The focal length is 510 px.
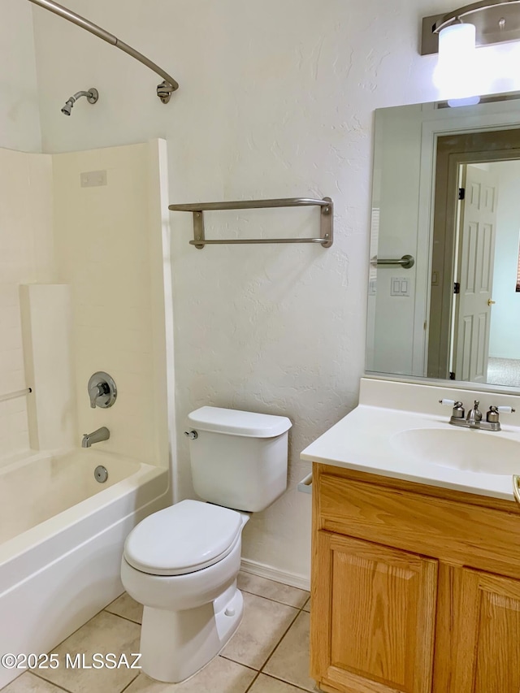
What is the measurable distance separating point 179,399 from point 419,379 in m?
1.03

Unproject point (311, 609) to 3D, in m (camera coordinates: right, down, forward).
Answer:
(0.15, 0.75, 1.46)

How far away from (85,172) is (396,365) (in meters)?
1.58

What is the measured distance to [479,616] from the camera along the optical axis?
1229mm

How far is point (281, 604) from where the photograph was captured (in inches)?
77.3

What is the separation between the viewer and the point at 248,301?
6.56 feet

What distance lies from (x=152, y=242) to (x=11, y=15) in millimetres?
1191

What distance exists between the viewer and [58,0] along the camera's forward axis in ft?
7.37

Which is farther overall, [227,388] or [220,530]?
[227,388]

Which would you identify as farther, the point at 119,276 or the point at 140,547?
the point at 119,276

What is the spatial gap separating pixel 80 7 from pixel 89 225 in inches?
35.5

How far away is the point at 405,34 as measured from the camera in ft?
5.25

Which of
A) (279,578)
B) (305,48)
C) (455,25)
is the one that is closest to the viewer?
(455,25)

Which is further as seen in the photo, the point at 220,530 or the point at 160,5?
the point at 160,5

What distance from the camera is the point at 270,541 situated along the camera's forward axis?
2098 millimetres

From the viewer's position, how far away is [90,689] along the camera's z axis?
1.59 meters

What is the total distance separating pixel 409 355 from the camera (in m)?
1.75

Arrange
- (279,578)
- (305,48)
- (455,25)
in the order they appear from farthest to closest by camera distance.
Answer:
(279,578), (305,48), (455,25)

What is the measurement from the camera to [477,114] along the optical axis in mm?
1547

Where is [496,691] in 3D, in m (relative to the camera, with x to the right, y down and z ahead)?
(0.57, 0.84, 1.24)

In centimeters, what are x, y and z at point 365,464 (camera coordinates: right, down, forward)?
(27, 30, 130)

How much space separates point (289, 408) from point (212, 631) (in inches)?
31.9

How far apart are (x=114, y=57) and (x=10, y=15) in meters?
0.54
